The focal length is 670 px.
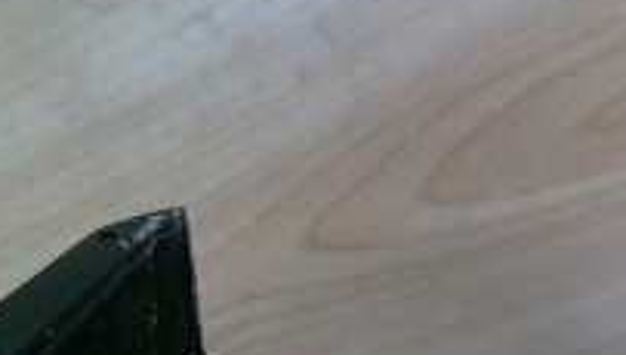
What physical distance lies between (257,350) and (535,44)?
0.308 feet

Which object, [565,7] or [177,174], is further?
[177,174]

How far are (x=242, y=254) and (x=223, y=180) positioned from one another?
1.7 centimetres

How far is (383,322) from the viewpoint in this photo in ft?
0.50

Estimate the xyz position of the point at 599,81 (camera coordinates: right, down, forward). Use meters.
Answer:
(0.060, -0.020, 0.134)

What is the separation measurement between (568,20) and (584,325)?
0.219 ft

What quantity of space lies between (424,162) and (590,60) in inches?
1.63

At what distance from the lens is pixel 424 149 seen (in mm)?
145

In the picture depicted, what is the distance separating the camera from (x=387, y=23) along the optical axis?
144mm

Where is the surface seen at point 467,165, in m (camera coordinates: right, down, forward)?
(0.034, -0.003, 0.143)

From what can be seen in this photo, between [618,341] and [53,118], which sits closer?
[618,341]

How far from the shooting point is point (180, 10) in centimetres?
15.5

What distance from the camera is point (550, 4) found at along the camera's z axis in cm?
13.5

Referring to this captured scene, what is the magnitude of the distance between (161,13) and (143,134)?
0.03 metres

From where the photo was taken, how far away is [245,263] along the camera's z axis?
0.522ft

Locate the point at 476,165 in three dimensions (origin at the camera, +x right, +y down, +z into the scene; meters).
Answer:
(0.036, -0.003, 0.143)

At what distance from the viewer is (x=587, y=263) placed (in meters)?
0.14

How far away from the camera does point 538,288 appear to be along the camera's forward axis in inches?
5.60

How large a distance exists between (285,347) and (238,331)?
1.2cm

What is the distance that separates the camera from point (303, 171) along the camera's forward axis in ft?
0.50

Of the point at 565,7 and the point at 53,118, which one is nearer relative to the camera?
the point at 565,7
